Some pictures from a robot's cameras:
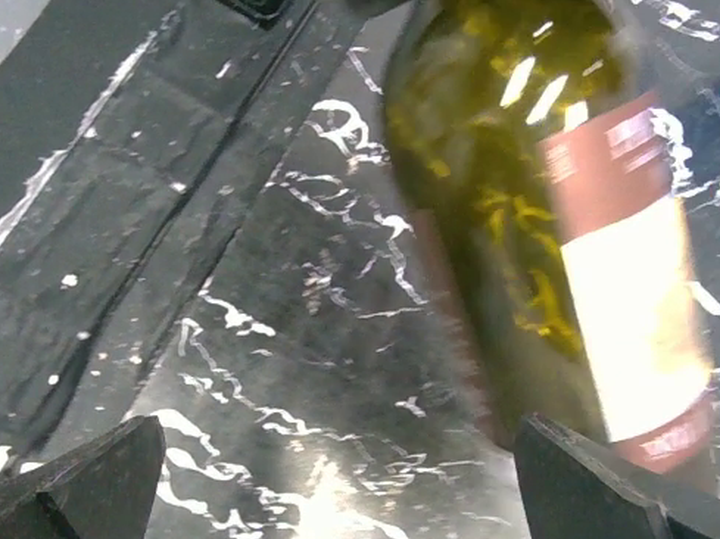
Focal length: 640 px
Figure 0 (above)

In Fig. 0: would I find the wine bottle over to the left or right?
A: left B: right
B
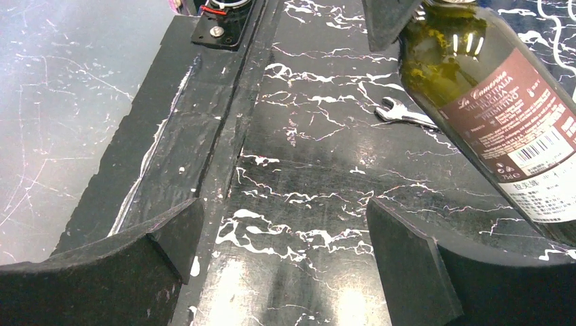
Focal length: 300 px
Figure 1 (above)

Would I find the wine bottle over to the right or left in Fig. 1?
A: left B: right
B
